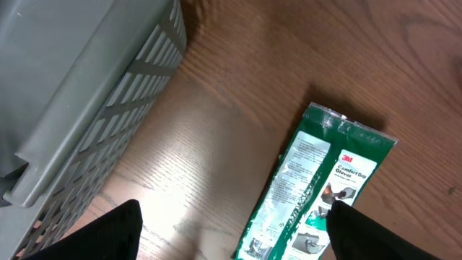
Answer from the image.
With respect to the fingers, the grey slatted basket @ (x=37, y=219) is located on the left.
Measured from the fingertips, the green package @ (x=337, y=150) is 29.1 centimetres away.
In the eye-in-hand camera, the up/down gap between the gripper's aim and the grey slatted basket @ (x=37, y=219) is 6.5 centimetres down.
